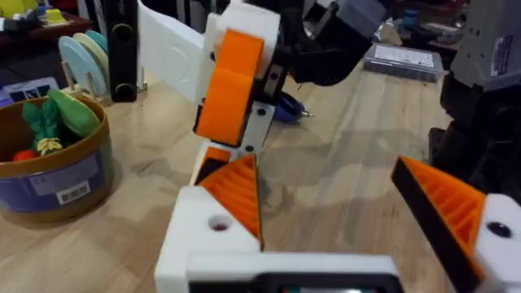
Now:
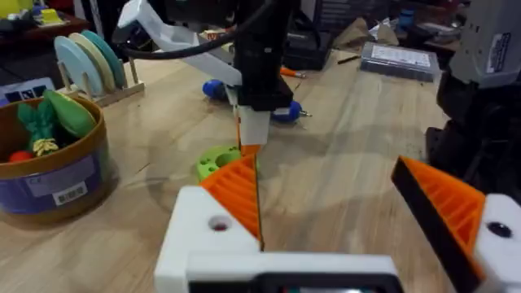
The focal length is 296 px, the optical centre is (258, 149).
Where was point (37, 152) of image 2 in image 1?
[40, 151]
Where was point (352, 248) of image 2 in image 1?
[352, 248]
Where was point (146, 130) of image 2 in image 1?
[149, 130]
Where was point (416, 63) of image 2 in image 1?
[419, 63]
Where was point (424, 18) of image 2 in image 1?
[428, 18]
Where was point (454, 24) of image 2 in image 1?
[458, 24]
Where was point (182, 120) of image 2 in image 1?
[185, 120]
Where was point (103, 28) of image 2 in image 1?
[107, 28]
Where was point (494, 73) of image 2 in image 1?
[498, 76]
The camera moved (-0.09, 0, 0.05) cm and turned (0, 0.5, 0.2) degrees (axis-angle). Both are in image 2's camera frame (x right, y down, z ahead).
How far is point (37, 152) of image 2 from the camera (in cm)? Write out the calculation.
Match in image 1: (40, 151)
Lens distortion: small
With the camera's turn undone = (40, 151) rotated by (0, -0.5, -0.2) degrees = (36, 152)
Parallax in x = 36 − 37 = -1 px, too small to triangulate
Depth ≈ 32.0 cm
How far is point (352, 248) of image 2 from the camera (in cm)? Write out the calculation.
Match in image 1: (352, 248)
Lens distortion: small
With the camera's turn undone = (352, 248) rotated by (0, -0.5, -0.2) degrees = (350, 247)
Parallax in x = 350 − 352 = -2 px, too small to triangulate
Depth ≈ 33.9 cm
